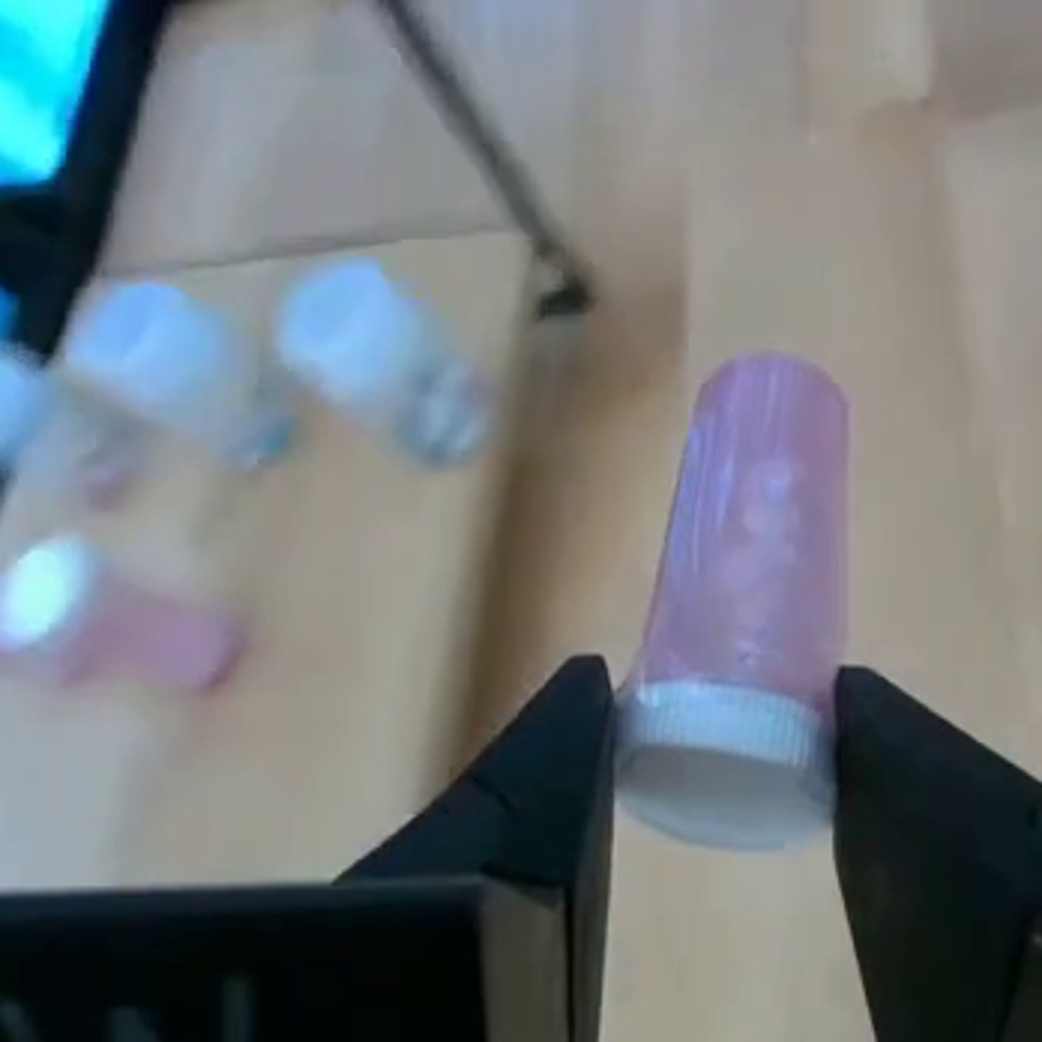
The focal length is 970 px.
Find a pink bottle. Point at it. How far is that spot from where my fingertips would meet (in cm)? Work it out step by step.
Where the fingertips would meet: at (739, 717), depth ≈ 11.0 cm
Pink bottle: at (738, 585), depth ≈ 10.8 cm
Forward = object depth - fingertip depth = 10.8 - 11.0 = -0.2 cm
Right of the fingertips ≈ 0.0 cm
Down from the fingertips ≈ -1.5 cm
Distance = √(forward² + right² + down²) = √((-0.2)² + 0.0² + (-1.5)²) = 1.5 cm
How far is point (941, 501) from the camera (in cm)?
28.9
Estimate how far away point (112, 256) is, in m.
0.455
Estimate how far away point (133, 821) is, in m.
0.279
